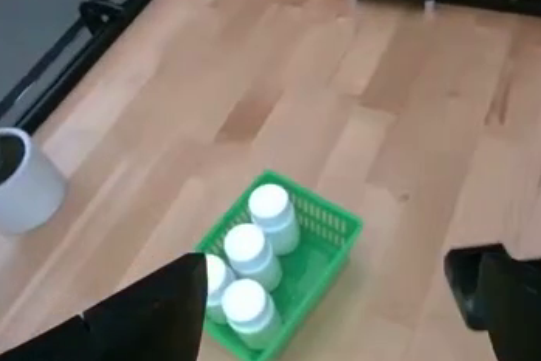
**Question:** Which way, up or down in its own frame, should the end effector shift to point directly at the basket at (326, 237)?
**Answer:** Go down.

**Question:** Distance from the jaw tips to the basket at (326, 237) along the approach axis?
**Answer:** About 13.5 inches along the axis.

